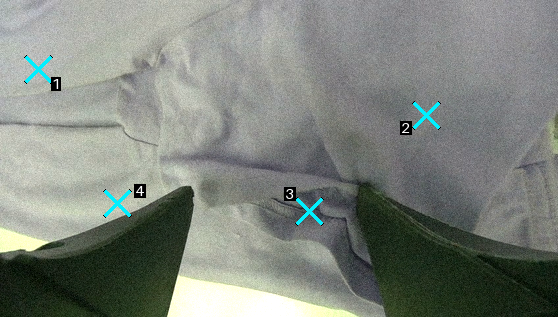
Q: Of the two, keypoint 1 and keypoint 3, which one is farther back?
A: Keypoint 1.
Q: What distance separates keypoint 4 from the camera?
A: 21.8 centimeters.
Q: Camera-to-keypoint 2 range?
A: 12.6 centimeters.
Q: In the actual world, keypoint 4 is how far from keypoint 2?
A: 21.8 centimeters.
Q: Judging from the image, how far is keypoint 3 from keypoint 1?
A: 22.9 centimeters.
